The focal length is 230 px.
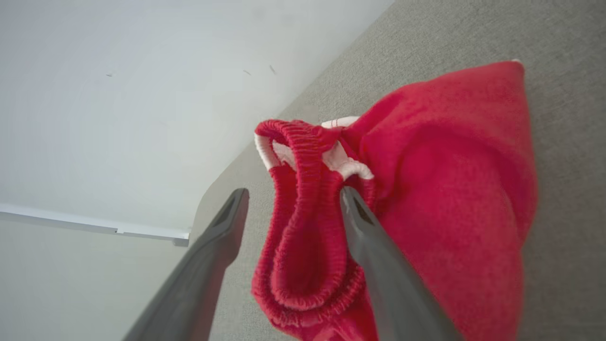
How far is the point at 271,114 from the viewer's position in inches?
19.08

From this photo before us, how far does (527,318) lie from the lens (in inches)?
3.63

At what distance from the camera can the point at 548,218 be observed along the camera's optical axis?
0.095 m

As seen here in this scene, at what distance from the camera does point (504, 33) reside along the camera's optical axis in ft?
0.428

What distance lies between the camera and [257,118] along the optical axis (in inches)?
19.33

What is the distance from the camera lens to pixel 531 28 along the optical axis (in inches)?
4.65

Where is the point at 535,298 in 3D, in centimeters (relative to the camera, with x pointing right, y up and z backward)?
(9.9, -4.6, -9.2)

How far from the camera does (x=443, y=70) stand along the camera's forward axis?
16.0cm

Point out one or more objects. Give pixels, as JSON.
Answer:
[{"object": "bunched waistband", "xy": [303, 189]}]

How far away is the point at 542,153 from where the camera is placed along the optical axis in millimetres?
102

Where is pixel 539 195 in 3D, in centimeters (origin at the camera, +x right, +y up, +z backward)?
(10.7, -0.3, -9.9)
